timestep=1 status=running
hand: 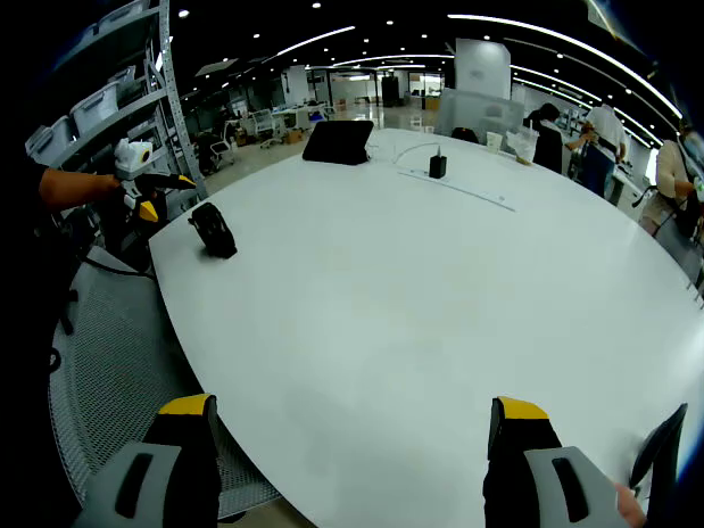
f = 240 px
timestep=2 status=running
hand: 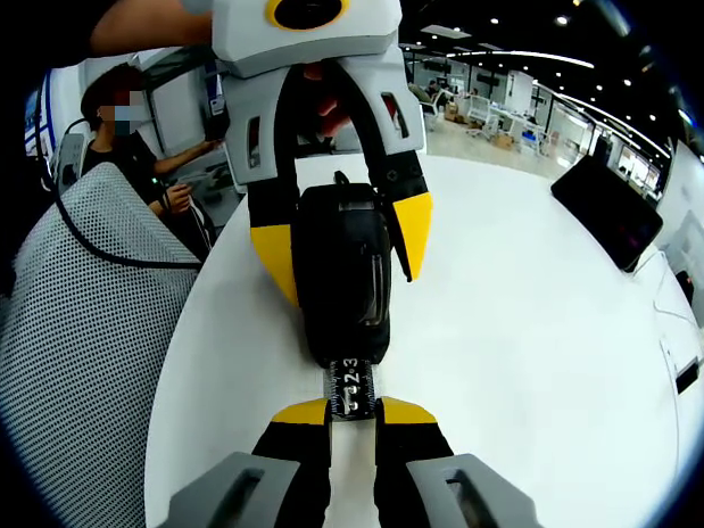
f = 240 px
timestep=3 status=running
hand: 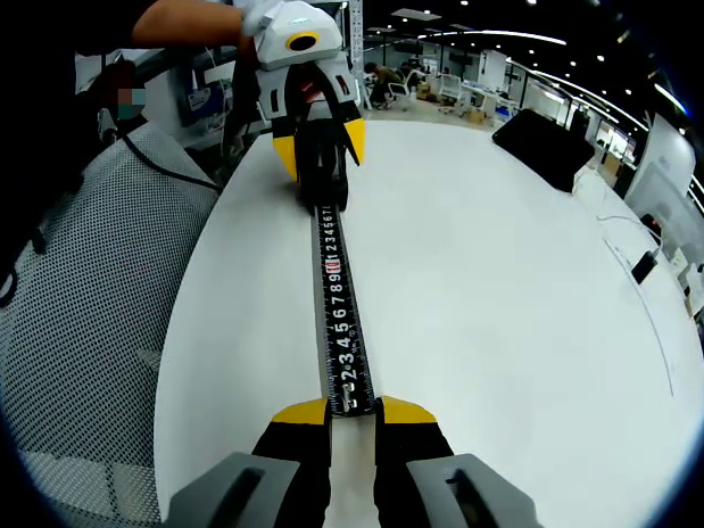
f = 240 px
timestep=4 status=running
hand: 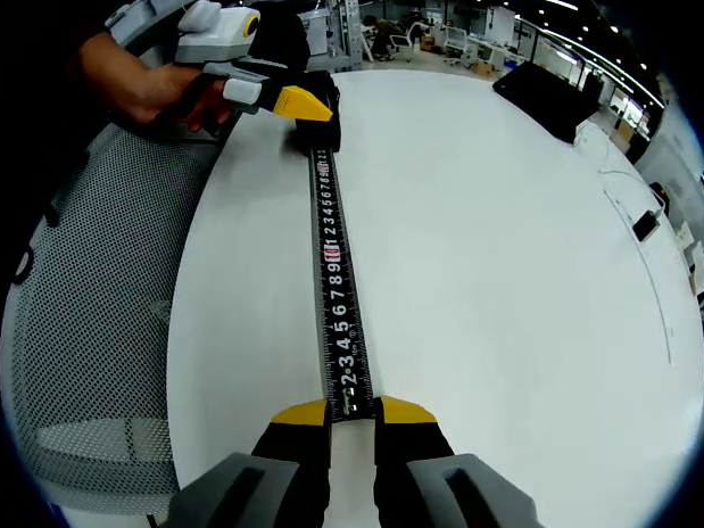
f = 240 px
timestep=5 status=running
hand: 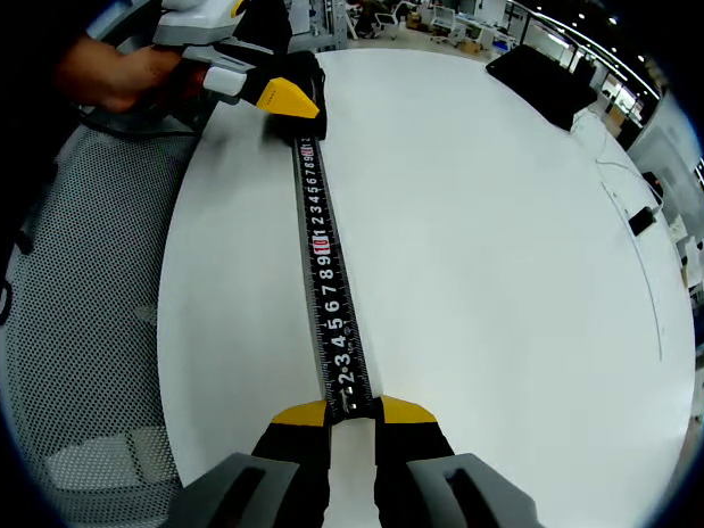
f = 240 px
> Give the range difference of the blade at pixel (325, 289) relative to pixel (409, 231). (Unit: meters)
Approx. -0.04 m.
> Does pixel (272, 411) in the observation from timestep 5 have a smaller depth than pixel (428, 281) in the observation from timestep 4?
Yes.
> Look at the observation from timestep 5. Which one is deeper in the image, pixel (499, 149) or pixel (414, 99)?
Pixel (414, 99).
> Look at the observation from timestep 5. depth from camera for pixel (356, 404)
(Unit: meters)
Approx. 0.10 m.
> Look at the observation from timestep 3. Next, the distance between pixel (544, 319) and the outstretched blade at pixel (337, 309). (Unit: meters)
Approx. 0.17 m.
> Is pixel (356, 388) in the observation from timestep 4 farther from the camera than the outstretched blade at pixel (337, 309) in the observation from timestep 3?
No.
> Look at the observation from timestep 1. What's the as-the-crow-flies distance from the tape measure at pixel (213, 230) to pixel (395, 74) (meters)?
Approx. 6.33 m.
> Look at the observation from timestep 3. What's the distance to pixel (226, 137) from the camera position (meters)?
Approx. 0.91 m.
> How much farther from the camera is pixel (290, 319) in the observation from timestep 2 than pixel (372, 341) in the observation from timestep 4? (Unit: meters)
0.03 m.
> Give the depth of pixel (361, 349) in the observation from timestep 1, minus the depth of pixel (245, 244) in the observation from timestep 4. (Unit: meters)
0.05 m.
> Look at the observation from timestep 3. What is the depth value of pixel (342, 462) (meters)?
Approx. 0.10 m.
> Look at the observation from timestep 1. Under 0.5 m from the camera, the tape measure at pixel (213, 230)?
Yes.
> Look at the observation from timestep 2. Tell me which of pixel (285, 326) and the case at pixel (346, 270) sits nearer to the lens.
The case at pixel (346, 270).
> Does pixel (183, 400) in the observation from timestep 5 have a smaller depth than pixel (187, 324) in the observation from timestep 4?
Yes.
